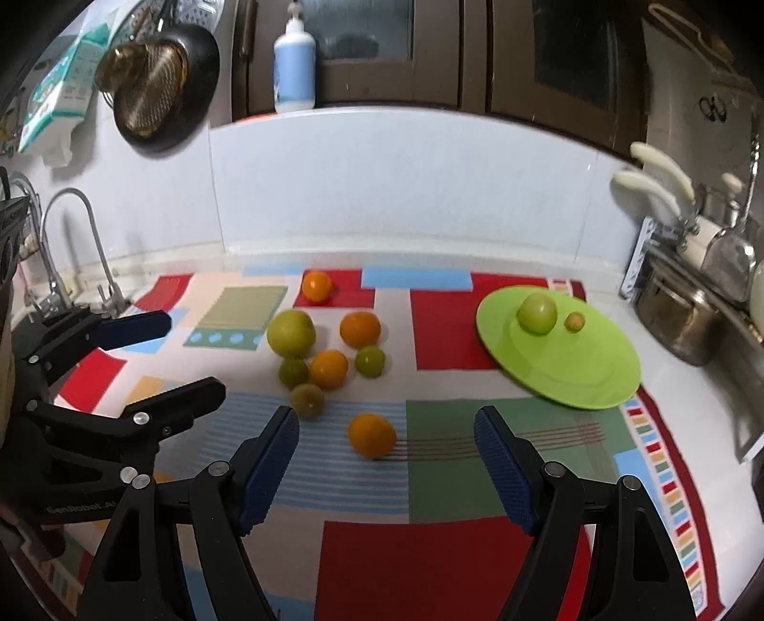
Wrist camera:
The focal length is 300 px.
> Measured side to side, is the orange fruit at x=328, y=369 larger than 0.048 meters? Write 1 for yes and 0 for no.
0
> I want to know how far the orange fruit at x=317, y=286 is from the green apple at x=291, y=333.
0.107 meters
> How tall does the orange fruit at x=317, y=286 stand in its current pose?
0.033 meters
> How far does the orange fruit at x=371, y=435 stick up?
0.027 meters
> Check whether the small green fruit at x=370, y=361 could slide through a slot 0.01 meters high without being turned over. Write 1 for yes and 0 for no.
0
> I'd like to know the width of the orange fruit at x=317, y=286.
0.040 meters
